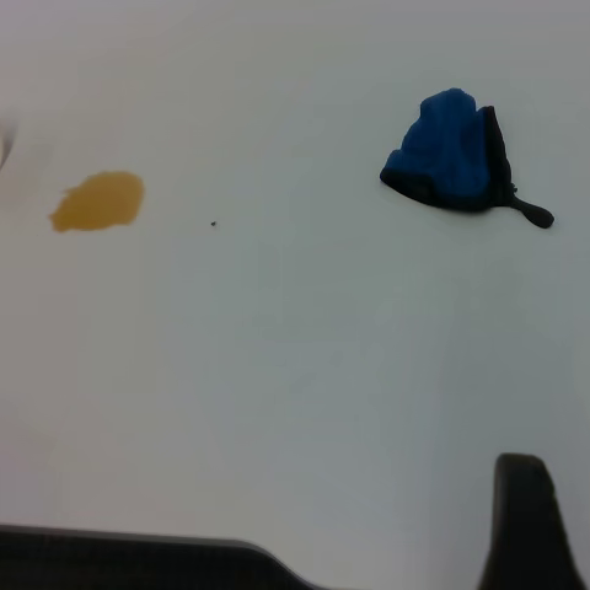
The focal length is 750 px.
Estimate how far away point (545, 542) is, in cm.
9.7
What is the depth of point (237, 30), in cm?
72.3
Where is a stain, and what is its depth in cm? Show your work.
Pixel: (106, 199)
Endpoints: (59, 205), (141, 197)
Size in pixels = √((141 − 59)² + (205 − 197)²) = 82 px
True size ≈ 6.5 cm
Distance = focal length × true size ÷ size in pixels = 750 × 6.5 ÷ 82 = 59.5 cm
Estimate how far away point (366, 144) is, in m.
0.638
